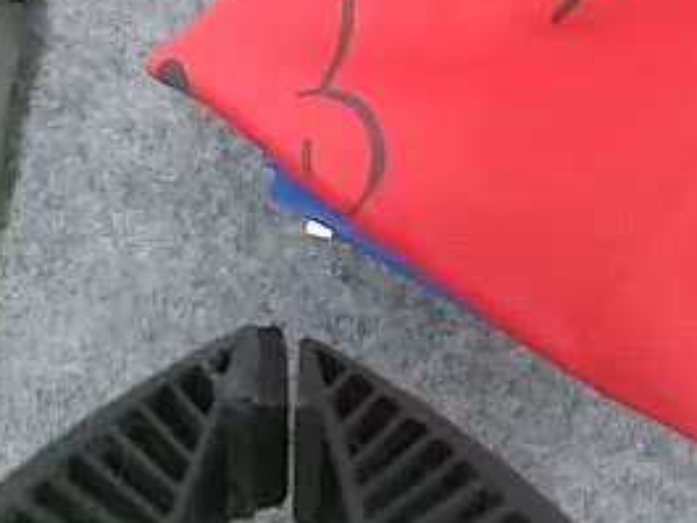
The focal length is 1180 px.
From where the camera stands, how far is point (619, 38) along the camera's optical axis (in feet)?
0.74

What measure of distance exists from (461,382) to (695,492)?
0.07 meters

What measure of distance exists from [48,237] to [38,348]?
2.5cm

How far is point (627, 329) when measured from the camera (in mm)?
213

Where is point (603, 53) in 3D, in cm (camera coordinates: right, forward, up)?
(4.9, 22.7, 4.0)

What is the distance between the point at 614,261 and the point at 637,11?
0.168ft

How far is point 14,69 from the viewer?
27.1 cm

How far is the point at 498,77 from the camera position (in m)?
0.23

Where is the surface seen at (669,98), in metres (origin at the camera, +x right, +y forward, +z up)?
(0.060, 0.221, 0.031)

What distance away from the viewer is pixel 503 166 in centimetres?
21.9

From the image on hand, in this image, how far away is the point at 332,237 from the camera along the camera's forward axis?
28.3 centimetres

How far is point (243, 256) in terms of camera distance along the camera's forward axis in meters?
0.28

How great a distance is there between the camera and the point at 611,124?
220 mm

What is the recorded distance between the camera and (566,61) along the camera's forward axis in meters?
0.23

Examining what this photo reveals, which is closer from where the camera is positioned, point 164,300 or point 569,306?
point 569,306

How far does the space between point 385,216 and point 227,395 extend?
0.10m

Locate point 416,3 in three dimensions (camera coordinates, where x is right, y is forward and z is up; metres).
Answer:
(0.014, 0.232, 0.051)

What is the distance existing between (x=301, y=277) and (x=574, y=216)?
8.6 centimetres

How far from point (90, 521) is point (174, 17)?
0.19 metres
